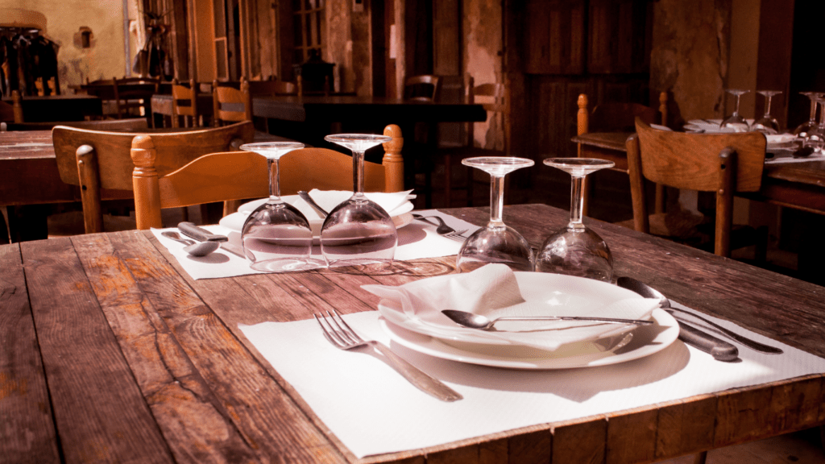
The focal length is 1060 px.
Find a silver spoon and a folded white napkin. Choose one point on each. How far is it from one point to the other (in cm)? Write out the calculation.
Silver spoon: at (489, 325), depth ≈ 92.7 cm
Folded white napkin: at (501, 301), depth ≈ 99.9 cm
Gap across the image ≈ 2.2 cm
Depth gap = 99.9 − 92.7 = 7.2 cm
Distance = √(gap across the image² + depth gap²) = √(2.2² + 7.2²) = 7.5 cm
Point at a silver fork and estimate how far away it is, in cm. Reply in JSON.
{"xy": [389, 358], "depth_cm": 91.3}
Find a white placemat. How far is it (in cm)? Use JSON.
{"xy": [234, 264], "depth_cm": 126.4}
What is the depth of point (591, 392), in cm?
85.9
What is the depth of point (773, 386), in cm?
87.7
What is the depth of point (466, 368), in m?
0.903
